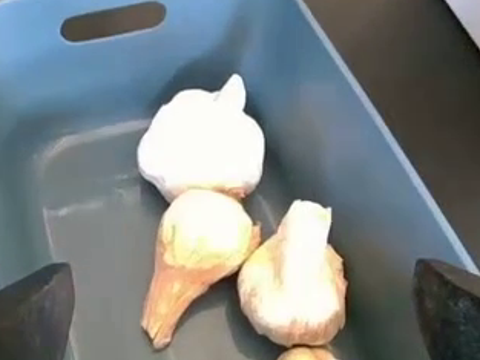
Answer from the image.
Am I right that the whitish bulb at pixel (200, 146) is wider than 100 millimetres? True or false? False.
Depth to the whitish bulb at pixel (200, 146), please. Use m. Depth: 0.214 metres.
